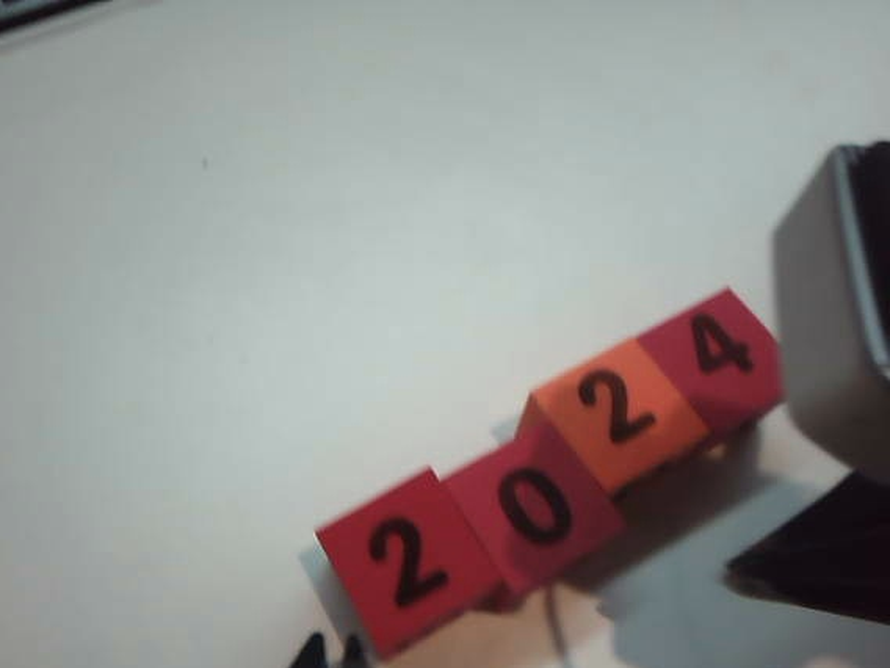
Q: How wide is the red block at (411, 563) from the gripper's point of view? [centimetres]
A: 5.0
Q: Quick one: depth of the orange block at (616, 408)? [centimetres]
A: 28.1
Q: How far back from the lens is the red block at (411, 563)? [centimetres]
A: 25.6
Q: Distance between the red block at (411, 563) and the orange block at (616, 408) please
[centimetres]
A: 10.1
